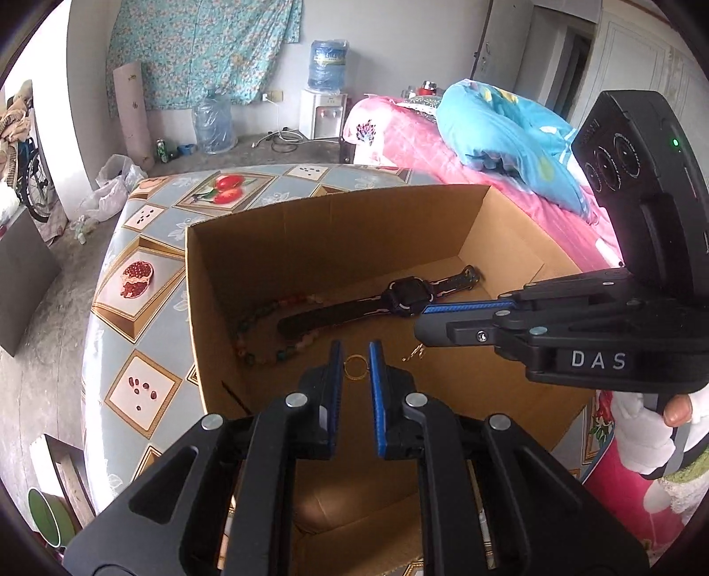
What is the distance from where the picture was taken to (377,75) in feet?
5.48

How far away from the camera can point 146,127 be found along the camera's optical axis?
3.796ft

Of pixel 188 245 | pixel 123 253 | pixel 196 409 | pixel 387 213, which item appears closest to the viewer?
pixel 188 245

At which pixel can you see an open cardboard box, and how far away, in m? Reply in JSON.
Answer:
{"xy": [309, 231], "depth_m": 0.219}

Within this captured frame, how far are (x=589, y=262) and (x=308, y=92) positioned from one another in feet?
6.21

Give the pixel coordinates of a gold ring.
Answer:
[355,367]

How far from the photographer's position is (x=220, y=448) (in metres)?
0.06

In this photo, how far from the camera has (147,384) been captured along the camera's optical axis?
0.18m

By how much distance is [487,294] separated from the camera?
12.17 inches

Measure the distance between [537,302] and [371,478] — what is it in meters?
0.17

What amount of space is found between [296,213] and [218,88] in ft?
6.25

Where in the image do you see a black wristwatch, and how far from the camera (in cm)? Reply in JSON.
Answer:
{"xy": [399, 297], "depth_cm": 27.1}

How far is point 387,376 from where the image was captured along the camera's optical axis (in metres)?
0.09

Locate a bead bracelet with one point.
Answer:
[262, 336]

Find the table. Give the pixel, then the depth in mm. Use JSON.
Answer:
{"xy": [146, 283], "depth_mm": 250}

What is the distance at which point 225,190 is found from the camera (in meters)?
0.39

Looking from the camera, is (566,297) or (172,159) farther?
(172,159)

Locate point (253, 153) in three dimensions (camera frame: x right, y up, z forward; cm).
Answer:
(-66.4, 83.3, 153.0)

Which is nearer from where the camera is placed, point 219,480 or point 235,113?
point 219,480

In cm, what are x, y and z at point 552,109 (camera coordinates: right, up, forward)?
(231.3, 203.7, 207.9)

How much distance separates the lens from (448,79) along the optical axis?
1.80 metres

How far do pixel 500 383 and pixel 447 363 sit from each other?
63 millimetres
